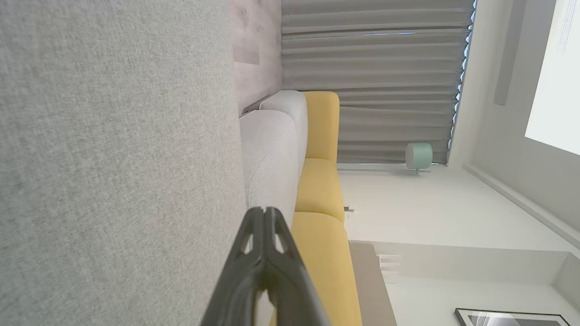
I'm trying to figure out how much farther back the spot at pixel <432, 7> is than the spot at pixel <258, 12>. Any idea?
3.7 ft
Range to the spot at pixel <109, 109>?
0.5 ft
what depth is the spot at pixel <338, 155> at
12.7 ft
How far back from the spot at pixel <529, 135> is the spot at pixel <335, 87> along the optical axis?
2.8 ft
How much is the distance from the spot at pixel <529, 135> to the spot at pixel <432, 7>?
5.4 ft
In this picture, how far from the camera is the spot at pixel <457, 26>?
11.1 ft
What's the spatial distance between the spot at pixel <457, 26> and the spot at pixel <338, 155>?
6.1 ft
